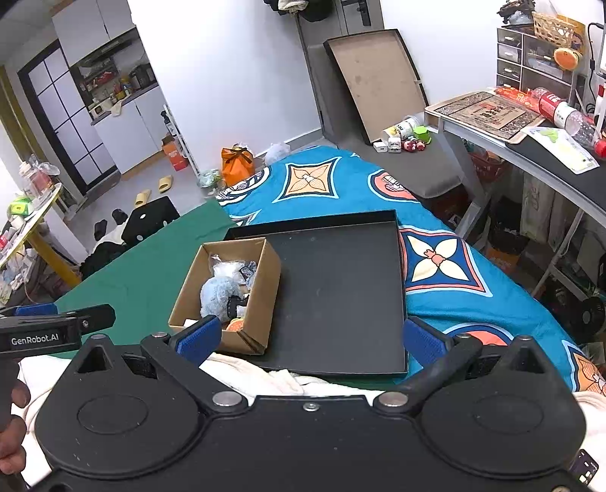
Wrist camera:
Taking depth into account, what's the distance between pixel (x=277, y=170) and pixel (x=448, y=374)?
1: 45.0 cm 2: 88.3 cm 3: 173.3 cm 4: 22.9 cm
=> 2
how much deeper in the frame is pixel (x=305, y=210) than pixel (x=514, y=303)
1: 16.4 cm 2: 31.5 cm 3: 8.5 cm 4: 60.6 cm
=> 2
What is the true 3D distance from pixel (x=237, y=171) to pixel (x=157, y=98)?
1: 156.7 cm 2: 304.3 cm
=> 1
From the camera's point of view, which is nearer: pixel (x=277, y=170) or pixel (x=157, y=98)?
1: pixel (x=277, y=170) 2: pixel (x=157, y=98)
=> 1
